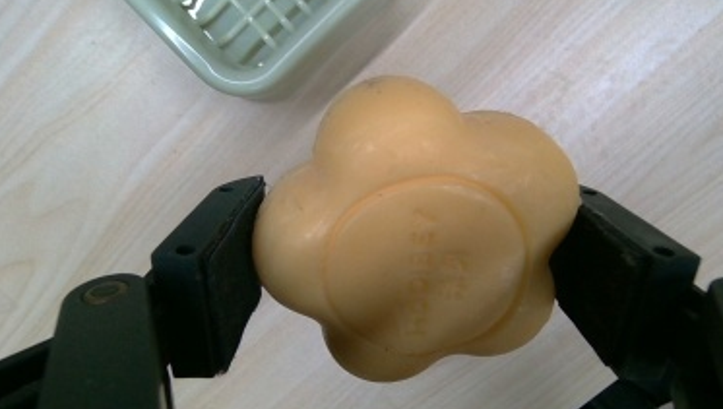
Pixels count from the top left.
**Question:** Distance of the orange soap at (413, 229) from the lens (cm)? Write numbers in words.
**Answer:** seven centimetres

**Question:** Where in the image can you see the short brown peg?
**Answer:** not in the image

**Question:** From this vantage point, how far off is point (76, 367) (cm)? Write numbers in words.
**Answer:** six centimetres

